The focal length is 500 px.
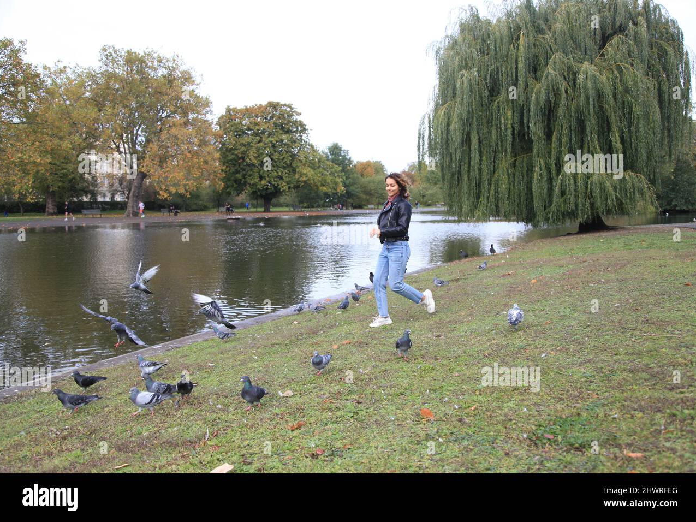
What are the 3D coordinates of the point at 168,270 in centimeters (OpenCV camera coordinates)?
(-707, 36, 1976)

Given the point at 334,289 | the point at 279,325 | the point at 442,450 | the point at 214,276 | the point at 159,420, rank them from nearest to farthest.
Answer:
the point at 442,450 < the point at 159,420 < the point at 279,325 < the point at 334,289 < the point at 214,276

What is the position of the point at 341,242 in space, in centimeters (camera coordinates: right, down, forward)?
(-39, -113, 3013)

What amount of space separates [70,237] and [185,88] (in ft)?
96.2

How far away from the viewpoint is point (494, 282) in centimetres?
1220

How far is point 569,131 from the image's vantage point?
18827mm

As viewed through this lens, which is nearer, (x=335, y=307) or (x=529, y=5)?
(x=335, y=307)

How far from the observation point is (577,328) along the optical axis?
6.73 m

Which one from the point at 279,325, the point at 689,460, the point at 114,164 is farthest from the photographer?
the point at 114,164

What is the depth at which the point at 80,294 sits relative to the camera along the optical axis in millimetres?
15102

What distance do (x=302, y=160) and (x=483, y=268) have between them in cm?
5400

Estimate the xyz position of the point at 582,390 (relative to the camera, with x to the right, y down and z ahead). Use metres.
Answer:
(2.18, 1.21, 4.65)

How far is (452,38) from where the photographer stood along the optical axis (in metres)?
21.4

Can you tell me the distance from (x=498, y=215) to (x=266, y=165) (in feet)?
148

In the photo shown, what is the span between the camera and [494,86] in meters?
20.2

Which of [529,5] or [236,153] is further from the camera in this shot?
[236,153]

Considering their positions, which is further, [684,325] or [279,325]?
[279,325]

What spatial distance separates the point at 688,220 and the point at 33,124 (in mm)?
48809

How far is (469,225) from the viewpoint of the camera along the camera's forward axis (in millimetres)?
43490

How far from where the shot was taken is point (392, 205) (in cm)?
786
